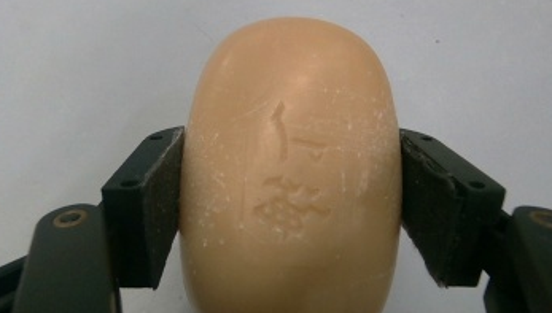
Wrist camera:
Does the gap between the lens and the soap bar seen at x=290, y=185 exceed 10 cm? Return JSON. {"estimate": false}
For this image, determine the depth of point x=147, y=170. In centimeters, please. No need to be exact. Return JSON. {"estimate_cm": 7}
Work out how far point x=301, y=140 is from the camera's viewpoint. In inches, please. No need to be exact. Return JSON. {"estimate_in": 3}
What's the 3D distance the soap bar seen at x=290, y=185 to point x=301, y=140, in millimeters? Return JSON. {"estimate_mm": 10}
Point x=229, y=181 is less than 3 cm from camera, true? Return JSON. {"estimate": false}
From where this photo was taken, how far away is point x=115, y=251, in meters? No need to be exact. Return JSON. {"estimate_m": 0.07}
